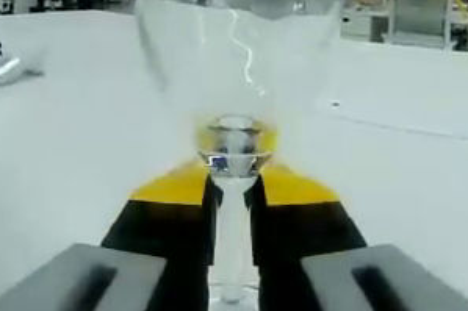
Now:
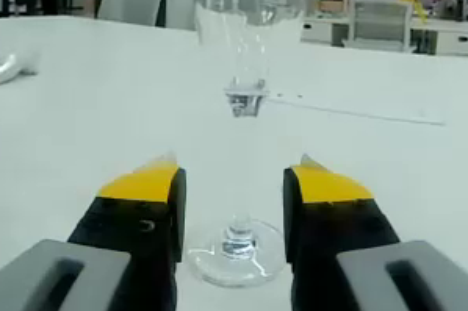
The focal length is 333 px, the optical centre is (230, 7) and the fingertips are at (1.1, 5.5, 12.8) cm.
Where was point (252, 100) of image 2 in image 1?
[234, 162]
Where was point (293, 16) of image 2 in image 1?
[324, 11]
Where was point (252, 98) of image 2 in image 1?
[233, 160]
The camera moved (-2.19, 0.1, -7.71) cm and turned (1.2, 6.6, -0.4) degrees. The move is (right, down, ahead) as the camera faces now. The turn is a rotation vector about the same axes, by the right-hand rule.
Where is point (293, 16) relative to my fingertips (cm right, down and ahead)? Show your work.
Match in image 1: (324, 11)
Lens distortion: small
Corrected for the turn = (324, 11) rotated by (-1.2, -6.6, 0.4) degrees = (284, 18)
Parallax in x = 284 - 293 = -9 px, too small to triangulate
Estimated depth ~ 15.9 cm
Right of the camera = (x - centre x) * depth / focal length = (293 - 230) * 15.9 / 333 = 3.0 cm
Down from the camera = (y - centre y) * depth / focal length = (16 - 7) * 15.9 / 333 = 0.4 cm
From the fingertips = (right, down, depth) - fingertips = (3.0, 0.4, 15.9) - (1.1, 5.5, 12.8) = (1.9, -5.1, 3.1) cm
Between the fingers? no
